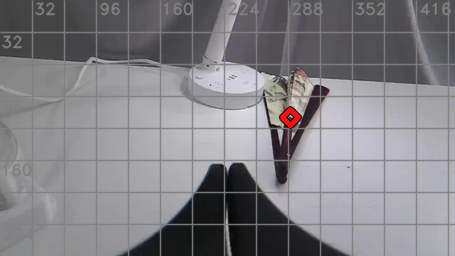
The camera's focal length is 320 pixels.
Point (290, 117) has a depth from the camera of 53 cm.
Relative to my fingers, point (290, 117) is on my right.
